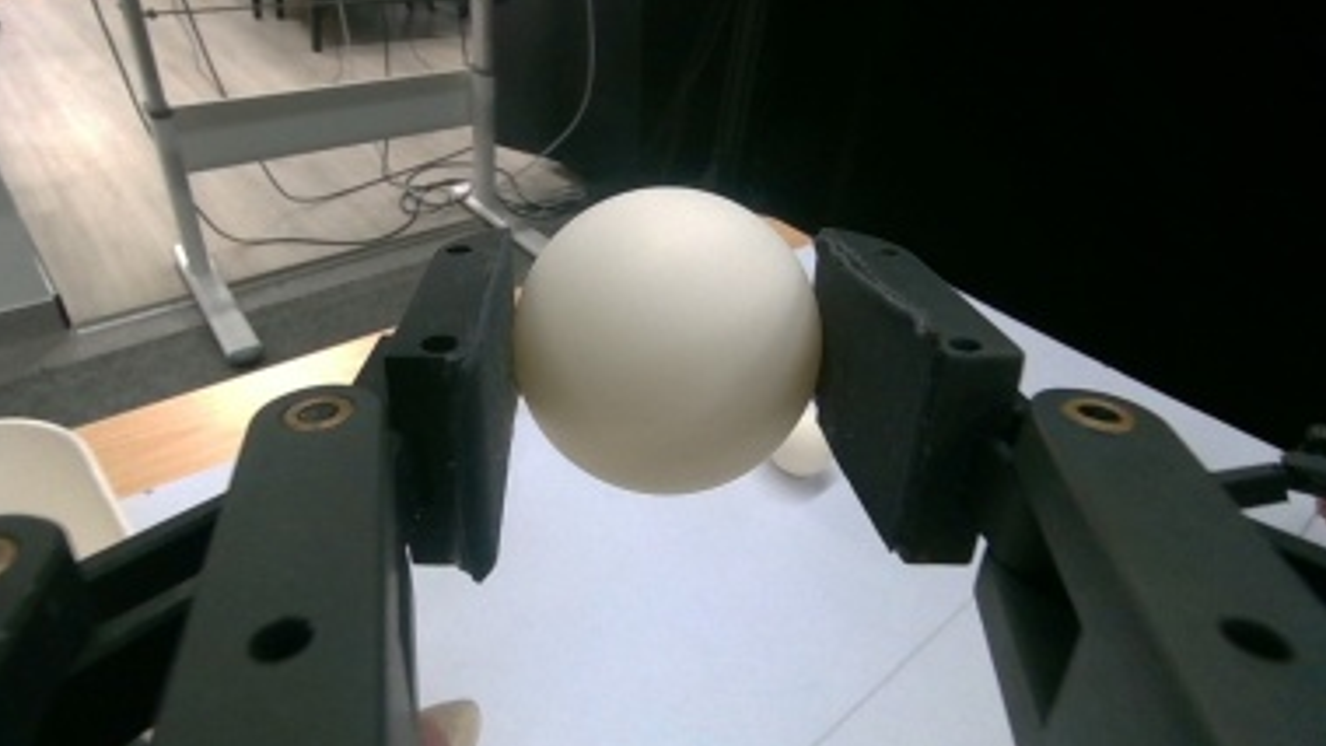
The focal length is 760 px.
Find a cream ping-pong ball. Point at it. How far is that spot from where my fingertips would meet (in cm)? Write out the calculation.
Where the fingertips would meet: pixel (648, 323), depth ~ 10.8 cm
Cream ping-pong ball: pixel (663, 320), depth ~ 10.4 cm
Ahead = object depth - fingertip depth = 10.4 - 10.8 = -0.4 cm
Right of the fingertips ~ 0.2 cm
Down from the fingertips ~ 0.0 cm
Distance = sqrt(ahead**2 + right**2 + down**2) = sqrt((-0.4)**2 + 0.2**2 + 0.0**2) = 0.4 cm
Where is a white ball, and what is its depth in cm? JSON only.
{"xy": [802, 467], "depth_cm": 43.1}
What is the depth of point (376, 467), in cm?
7.0
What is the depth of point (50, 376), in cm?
150.8
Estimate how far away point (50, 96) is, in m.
2.763
